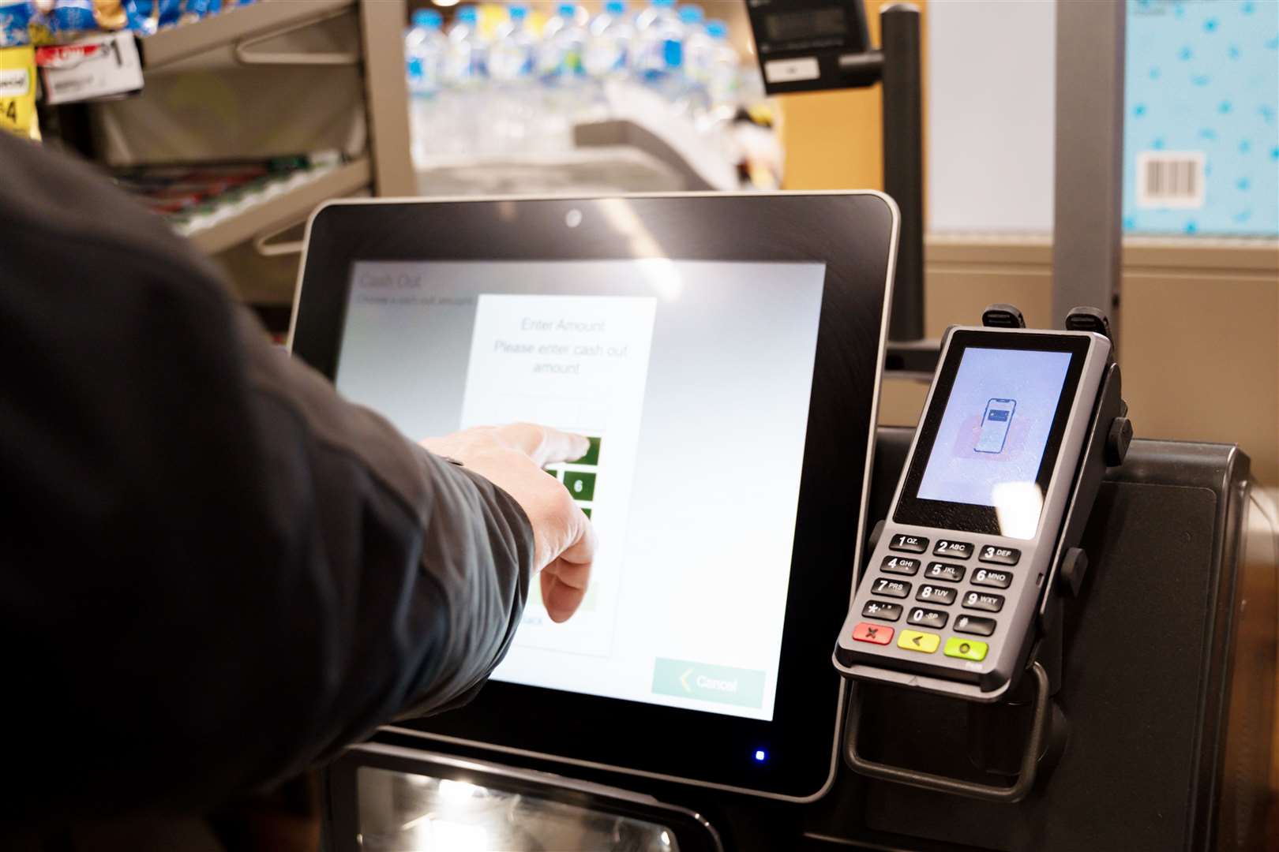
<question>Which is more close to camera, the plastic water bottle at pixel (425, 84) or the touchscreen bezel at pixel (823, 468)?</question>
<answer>The touchscreen bezel.</answer>
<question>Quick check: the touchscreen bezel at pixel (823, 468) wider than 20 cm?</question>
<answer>Yes.</answer>
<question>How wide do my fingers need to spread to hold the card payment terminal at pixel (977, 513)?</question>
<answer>7.8 cm.</answer>
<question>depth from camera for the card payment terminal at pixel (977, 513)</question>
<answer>82.7 cm.</answer>
